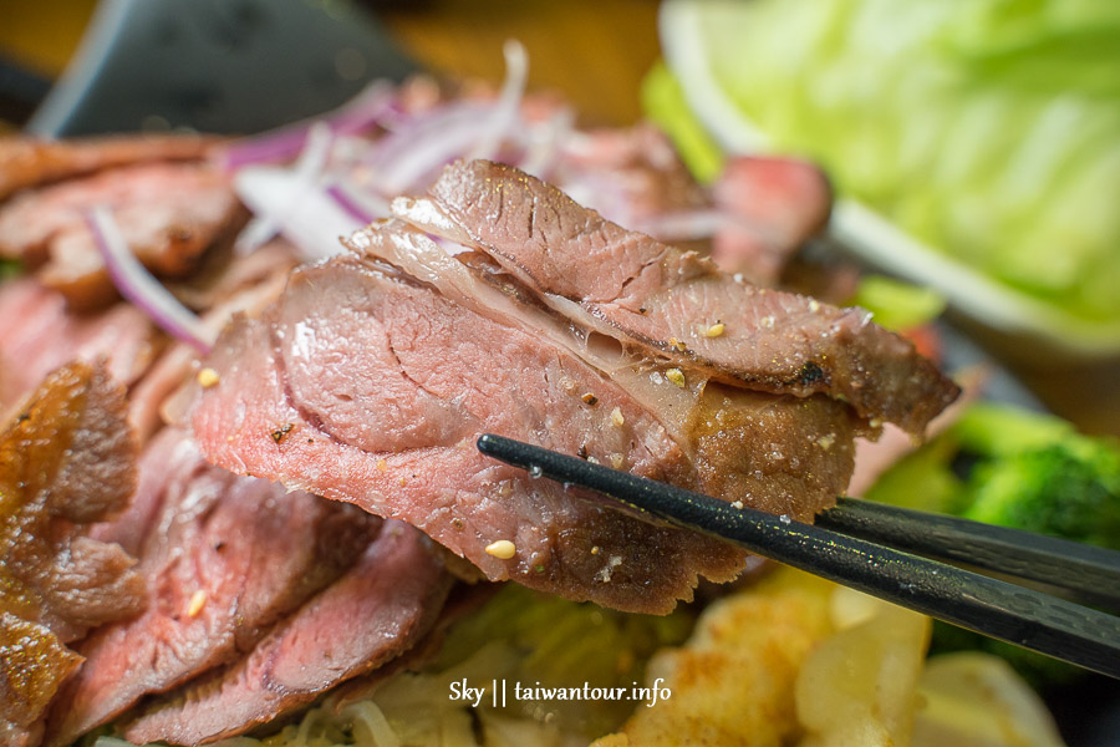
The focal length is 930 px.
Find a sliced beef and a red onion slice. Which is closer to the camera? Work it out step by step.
Sliced beef: at (466, 377), depth ≈ 8.7 cm
Red onion slice: at (144, 284), depth ≈ 12.3 cm
Compare the depths: 8.7 < 12.3
Closer to the camera: sliced beef
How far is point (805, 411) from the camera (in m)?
0.089
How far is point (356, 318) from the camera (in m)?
0.090
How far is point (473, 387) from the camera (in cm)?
8.6
